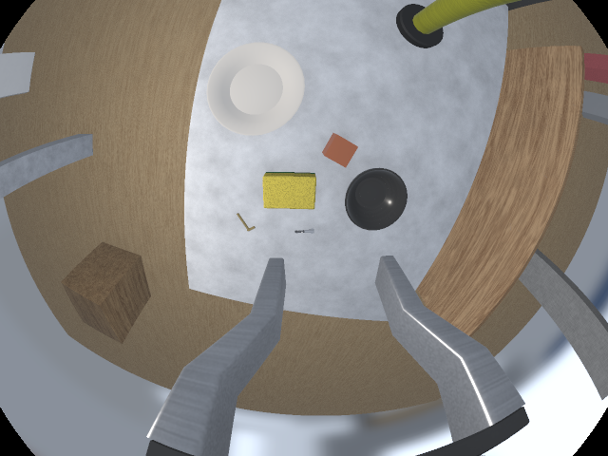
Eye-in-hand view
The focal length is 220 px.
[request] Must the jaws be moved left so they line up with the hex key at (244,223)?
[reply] yes
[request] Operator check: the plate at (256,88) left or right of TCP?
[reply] left
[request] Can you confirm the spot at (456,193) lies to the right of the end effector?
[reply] yes
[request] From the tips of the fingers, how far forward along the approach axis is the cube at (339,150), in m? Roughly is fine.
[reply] 0.26 metres
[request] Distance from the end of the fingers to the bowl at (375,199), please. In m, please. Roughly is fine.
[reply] 0.33 metres
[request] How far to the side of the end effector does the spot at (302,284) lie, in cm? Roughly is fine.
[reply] left 2 centimetres
